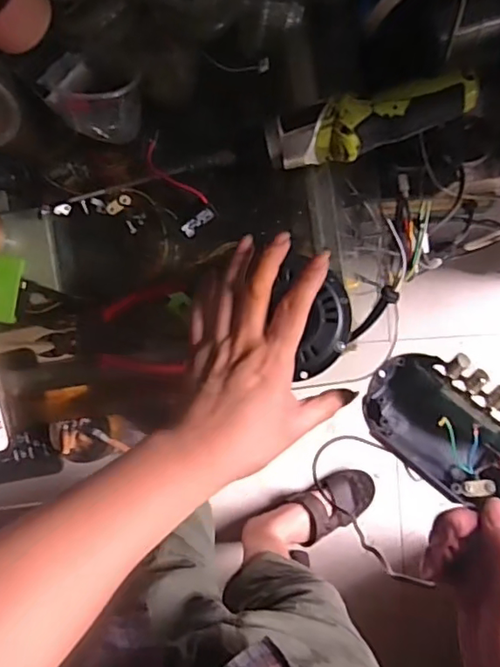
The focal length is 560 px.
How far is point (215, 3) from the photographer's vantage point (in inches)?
18.84

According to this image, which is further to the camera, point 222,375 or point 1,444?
point 1,444

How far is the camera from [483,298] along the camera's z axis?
1.37 metres

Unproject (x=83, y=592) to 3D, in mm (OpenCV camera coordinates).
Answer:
(-105, 164, 346)

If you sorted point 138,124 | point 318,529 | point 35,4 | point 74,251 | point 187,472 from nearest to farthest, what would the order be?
point 187,472, point 35,4, point 138,124, point 74,251, point 318,529

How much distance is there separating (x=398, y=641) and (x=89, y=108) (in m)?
1.21

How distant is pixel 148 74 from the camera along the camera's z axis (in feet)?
1.62

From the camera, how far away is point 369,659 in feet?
2.33

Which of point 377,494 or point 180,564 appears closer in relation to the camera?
point 180,564

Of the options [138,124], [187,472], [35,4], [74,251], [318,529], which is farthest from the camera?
[318,529]

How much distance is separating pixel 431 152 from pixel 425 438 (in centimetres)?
30.8

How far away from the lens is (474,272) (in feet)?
4.51

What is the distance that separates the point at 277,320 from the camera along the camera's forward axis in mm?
398

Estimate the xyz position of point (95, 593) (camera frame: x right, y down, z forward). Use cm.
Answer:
(-9.9, 16.6, 35.1)

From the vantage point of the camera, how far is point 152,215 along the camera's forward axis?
0.62 m

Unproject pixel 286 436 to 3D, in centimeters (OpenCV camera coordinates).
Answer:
(2.7, 7.6, 41.6)

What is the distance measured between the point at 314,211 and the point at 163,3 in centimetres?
22.2

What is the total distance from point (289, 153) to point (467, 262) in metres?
1.00

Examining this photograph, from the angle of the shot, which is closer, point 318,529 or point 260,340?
point 260,340

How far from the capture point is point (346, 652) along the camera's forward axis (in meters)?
0.69

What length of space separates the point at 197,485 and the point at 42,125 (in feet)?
1.26

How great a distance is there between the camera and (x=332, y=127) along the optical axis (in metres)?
0.48

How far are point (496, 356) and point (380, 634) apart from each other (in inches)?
27.31
